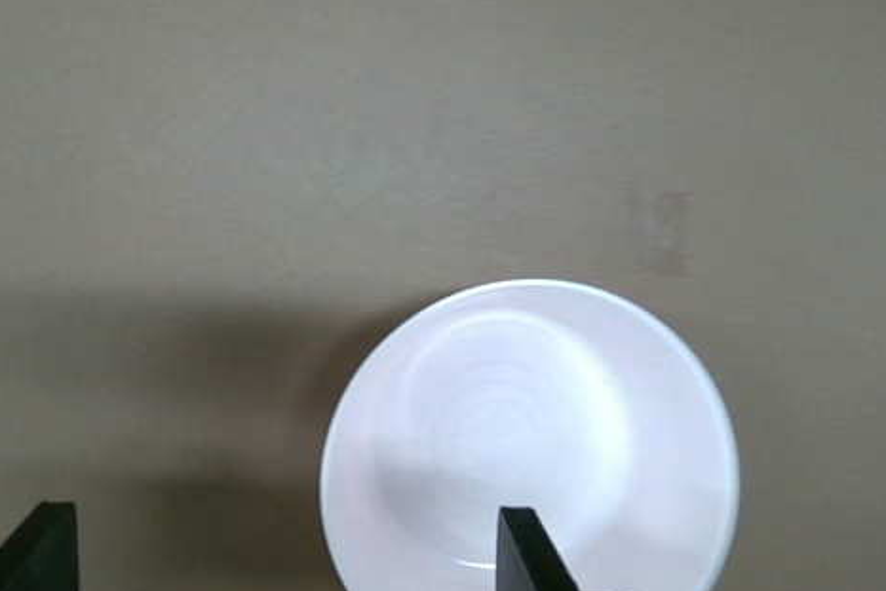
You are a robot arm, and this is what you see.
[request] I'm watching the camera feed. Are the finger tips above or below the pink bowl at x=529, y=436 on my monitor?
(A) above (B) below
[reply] B
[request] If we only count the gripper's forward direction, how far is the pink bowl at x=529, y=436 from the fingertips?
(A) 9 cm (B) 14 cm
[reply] A
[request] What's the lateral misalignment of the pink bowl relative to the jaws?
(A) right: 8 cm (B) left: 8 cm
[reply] A
